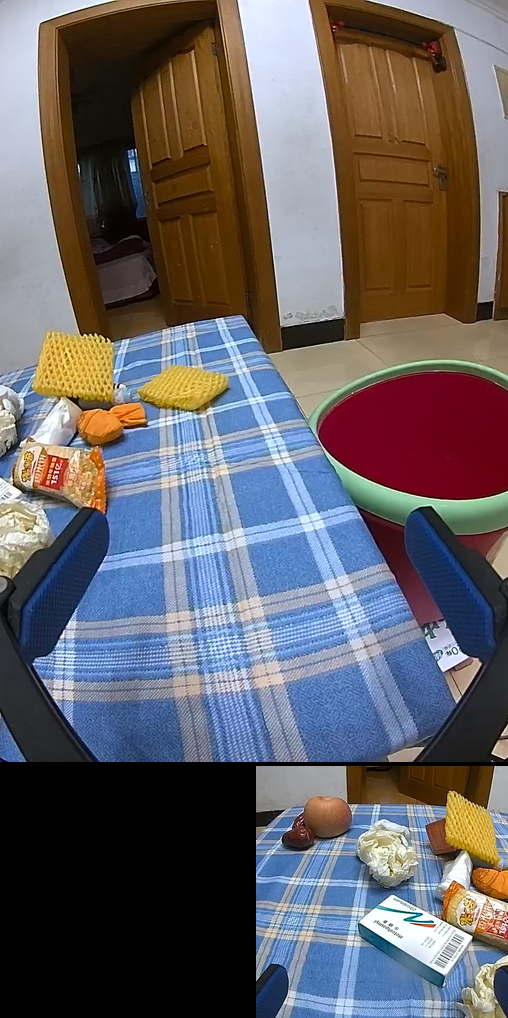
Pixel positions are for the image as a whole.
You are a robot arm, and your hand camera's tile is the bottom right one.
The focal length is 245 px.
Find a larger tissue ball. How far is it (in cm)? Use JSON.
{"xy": [388, 856], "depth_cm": 25.2}
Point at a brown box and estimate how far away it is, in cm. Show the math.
Location: (438, 838)
Edge pixels: (432, 821), (446, 853)
Size in the image = √((446 − 432)² + (853 − 821)²) = 35 px
Actual size ≈ 4.8 cm
Depth = focal length × actual size / size in the image = 245 × 4.8 / 35 = 33.6 cm
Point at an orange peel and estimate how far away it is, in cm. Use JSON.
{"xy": [497, 881], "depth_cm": 26.1}
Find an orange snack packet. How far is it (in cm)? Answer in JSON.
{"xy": [491, 925], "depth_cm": 20.8}
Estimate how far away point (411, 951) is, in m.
0.190
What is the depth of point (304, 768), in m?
1.425
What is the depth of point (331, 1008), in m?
0.168
